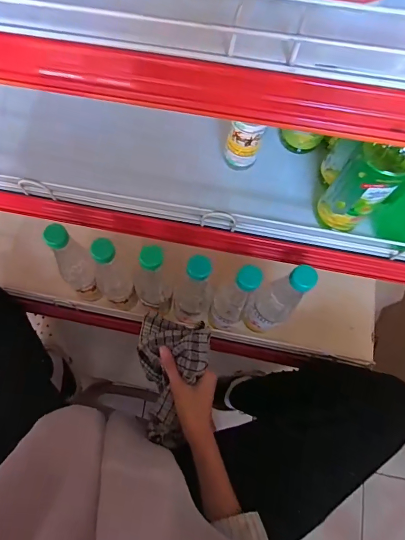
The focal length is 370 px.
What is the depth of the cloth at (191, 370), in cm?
52.8
